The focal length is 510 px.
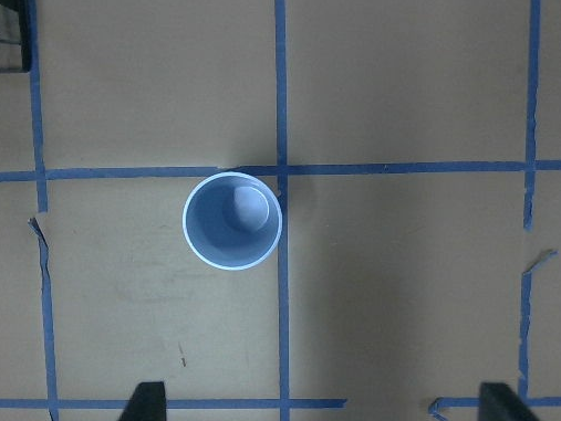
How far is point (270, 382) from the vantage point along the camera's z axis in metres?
0.522

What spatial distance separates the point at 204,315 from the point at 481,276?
0.915 feet

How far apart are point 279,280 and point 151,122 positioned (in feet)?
0.658

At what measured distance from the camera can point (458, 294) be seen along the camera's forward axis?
50.9 cm

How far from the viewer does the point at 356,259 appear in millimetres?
509

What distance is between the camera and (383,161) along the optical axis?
0.499 m

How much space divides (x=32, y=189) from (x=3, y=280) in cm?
9.8

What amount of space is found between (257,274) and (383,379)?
0.545 feet

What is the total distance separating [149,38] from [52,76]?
10.3 cm

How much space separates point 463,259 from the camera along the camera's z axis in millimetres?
506

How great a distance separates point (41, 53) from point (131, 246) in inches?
8.14

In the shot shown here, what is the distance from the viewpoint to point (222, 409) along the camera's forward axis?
0.526 meters

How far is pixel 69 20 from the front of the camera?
493mm

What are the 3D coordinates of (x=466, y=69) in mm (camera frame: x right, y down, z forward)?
(177, -135, 489)

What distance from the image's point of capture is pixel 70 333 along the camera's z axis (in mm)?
522

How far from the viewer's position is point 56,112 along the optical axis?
0.502 meters

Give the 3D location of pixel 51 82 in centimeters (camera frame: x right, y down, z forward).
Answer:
(-22.3, -12.5, 49.9)

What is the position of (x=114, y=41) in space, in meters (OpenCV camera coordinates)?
(-0.160, -0.163, 0.494)
